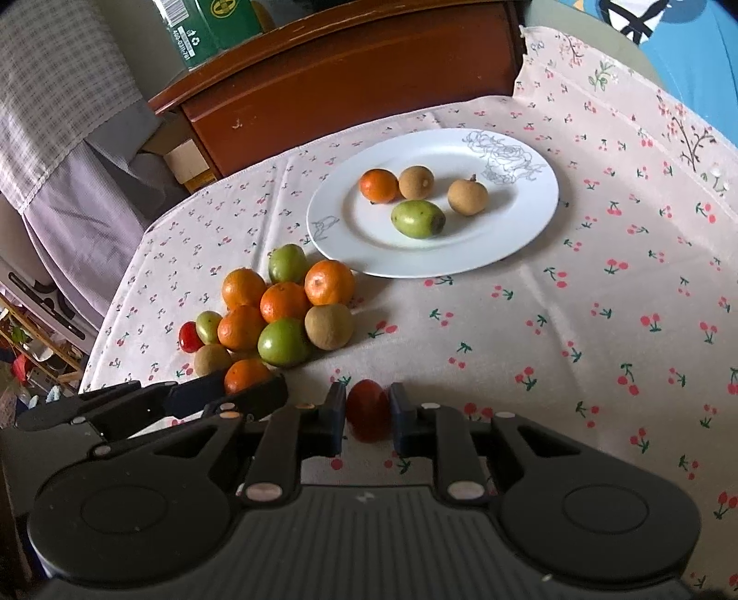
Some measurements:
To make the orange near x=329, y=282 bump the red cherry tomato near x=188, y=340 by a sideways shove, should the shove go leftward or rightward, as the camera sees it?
Leftward.
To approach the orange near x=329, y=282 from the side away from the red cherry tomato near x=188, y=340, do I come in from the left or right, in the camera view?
Right.
